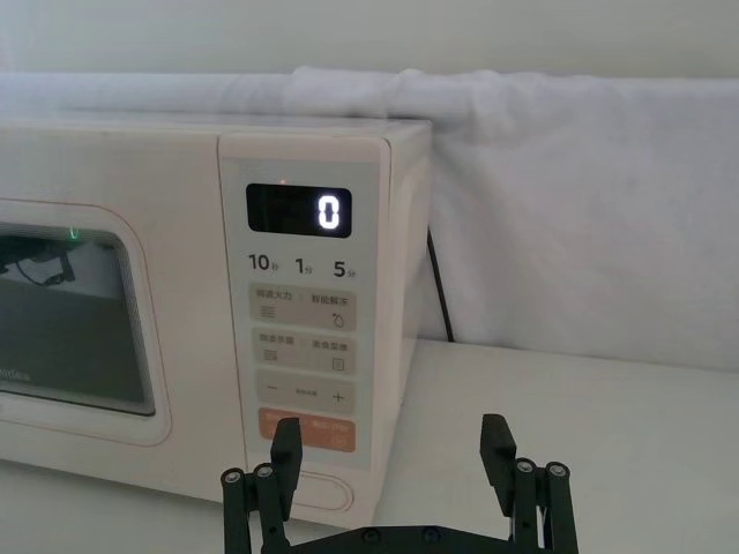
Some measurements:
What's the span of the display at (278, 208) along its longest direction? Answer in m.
About 0.051 m.
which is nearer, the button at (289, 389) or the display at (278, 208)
The display.
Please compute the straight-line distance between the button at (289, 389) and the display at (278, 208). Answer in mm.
About 103 mm.
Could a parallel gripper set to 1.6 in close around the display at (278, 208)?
Yes.
